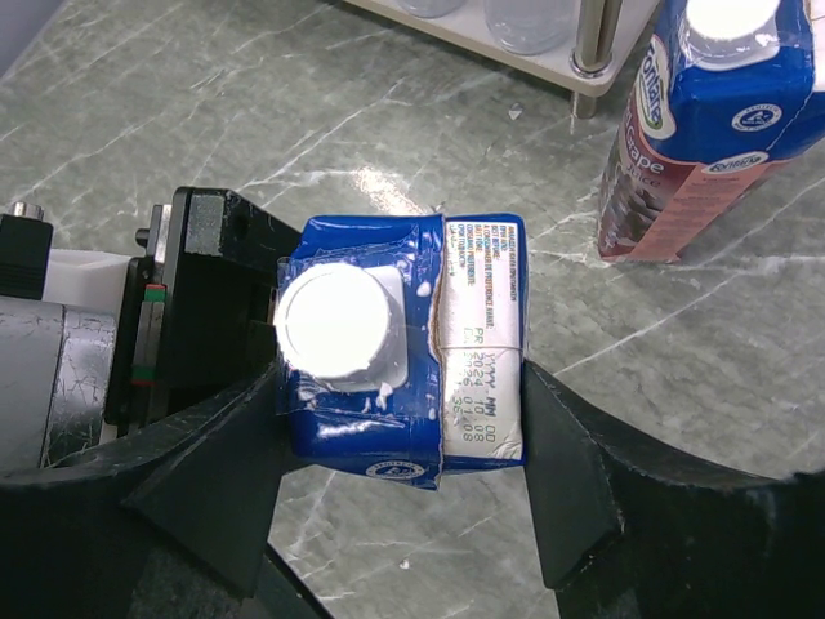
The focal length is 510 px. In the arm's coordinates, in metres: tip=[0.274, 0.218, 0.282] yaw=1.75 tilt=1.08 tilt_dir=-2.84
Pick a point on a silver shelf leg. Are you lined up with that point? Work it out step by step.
Silver shelf leg: pixel (591, 32)
Spot straight below the gripper: (403, 369)
Offset right in the picture ≈ 0.080 m
Offset up in the picture ≈ 0.225 m
Picture right, in the arm's axes = (cos(yaw), sin(yaw)) = (cos(1.75), sin(1.75)) = (-0.178, 0.984)
Picture up, in the arm's axes = (-sin(yaw), cos(yaw)) = (-0.984, -0.178)
Move = offset right · picture right + offset up · picture up = 0.080 · (-0.178, 0.984) + 0.225 · (-0.984, -0.178) = (-0.236, 0.039) m
Goal = tip + move = (0.274, 0.218) + (-0.236, 0.039) = (0.038, 0.257) m
Length of the move = √((-0.236)² + 0.039²) = 0.239 m
Lined up (within 0.02 m)? 0.239 ≥ 0.02, so no
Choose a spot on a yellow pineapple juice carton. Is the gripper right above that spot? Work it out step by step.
Yellow pineapple juice carton: pixel (426, 335)
Spot straight below the gripper: (403, 369)
Offset right in the picture ≈ 0.010 m
Offset up in the picture ≈ 0.007 m
Picture right, in the arm's axes = (cos(yaw), sin(yaw)) = (cos(1.75), sin(1.75)) = (-0.178, 0.984)
Picture up, in the arm's axes = (-sin(yaw), cos(yaw)) = (-0.984, -0.178)
Move = offset right · picture right + offset up · picture up = 0.010 · (-0.178, 0.984) + 0.007 · (-0.984, -0.178) = (-0.009, 0.009) m
Goal = tip + move = (0.274, 0.218) + (-0.009, 0.009) = (0.265, 0.227) m
Length of the move = √((-0.009)² + 0.009²) = 0.013 m
Lined up (within 0.02 m)? 0.013 < 0.02, so yes
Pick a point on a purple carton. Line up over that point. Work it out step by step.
Purple carton: pixel (703, 128)
Spot straight below the gripper: (403, 369)
Offset right in the picture ≈ 0.106 m
Offset up in the picture ≈ 0.097 m
Picture right, in the arm's axes = (cos(yaw), sin(yaw)) = (cos(1.75), sin(1.75)) = (-0.178, 0.984)
Picture up, in the arm's axes = (-sin(yaw), cos(yaw)) = (-0.984, -0.178)
Move = offset right · picture right + offset up · picture up = 0.106 · (-0.178, 0.984) + 0.097 · (-0.984, -0.178) = (-0.114, 0.087) m
Goal = tip + move = (0.274, 0.218) + (-0.114, 0.087) = (0.160, 0.305) m
Length of the move = √((-0.114)² + 0.087²) = 0.143 m
Lined up before moving (within 0.02 m)? 0.143 ≥ 0.02, so no
